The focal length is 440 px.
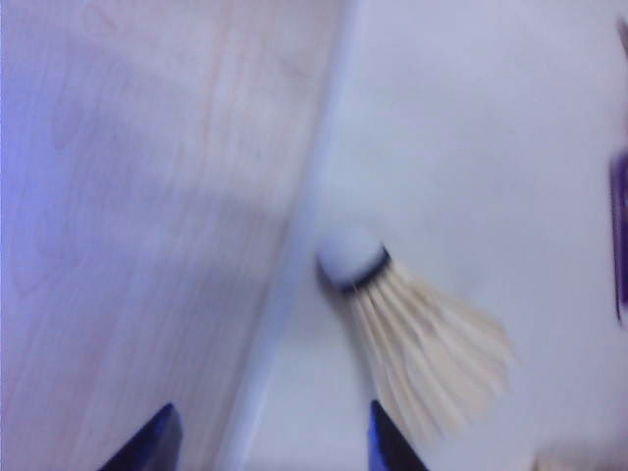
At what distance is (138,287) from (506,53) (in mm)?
219

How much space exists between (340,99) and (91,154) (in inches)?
4.55

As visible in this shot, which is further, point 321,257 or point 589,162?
point 589,162

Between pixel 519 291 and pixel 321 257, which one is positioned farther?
pixel 519 291

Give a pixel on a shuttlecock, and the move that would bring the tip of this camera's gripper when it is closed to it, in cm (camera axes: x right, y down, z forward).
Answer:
[412,335], offset (4.6, 0.3, 8.1)

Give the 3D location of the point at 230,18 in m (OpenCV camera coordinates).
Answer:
(-0.045, -0.108, 0.223)

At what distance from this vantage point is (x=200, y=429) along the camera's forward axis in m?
0.240

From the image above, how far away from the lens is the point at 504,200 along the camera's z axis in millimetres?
240

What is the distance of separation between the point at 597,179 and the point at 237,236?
0.708 feet

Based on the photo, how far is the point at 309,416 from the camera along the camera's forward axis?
0.202m

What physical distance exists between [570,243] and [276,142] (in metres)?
0.183

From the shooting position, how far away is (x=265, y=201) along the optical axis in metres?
0.242

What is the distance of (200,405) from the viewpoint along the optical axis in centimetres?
23.9

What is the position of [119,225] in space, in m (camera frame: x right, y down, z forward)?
(-0.095, -0.004, 0.212)

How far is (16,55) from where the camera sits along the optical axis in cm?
18.8

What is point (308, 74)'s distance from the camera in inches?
9.61

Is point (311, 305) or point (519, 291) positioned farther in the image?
point (519, 291)

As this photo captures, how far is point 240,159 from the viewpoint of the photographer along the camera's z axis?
9.19 inches
